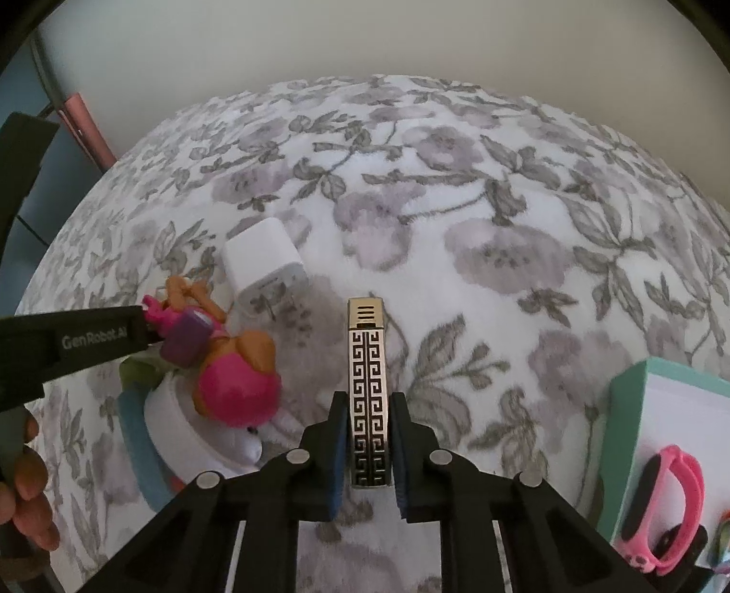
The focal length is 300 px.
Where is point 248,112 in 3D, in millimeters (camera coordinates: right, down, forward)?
(-170, -276, 350)

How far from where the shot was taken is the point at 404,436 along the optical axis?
8.5cm

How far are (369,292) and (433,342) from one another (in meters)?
0.043

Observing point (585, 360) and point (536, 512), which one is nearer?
point (536, 512)

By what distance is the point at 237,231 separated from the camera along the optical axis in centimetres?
20.0

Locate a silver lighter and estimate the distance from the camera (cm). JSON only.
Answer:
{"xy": [366, 368], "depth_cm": 11.3}

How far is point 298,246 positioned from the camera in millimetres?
180

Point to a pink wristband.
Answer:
(667, 507)

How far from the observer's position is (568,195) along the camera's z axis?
0.172 metres

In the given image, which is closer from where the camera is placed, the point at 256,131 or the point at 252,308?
the point at 252,308

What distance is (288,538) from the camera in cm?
4.4

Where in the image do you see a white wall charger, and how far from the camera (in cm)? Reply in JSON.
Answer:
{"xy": [266, 268], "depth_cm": 14.3}

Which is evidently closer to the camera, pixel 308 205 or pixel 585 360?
pixel 585 360

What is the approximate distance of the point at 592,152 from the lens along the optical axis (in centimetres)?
20.3

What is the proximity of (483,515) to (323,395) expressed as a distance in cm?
9.4

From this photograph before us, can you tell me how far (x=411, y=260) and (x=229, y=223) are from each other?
0.143 m

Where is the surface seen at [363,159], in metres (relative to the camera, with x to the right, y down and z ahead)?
(-0.001, -0.111, 0.219)

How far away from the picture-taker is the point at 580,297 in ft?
0.438

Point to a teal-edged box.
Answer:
(633,417)

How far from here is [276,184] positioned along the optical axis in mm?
220

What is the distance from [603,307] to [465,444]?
111 mm
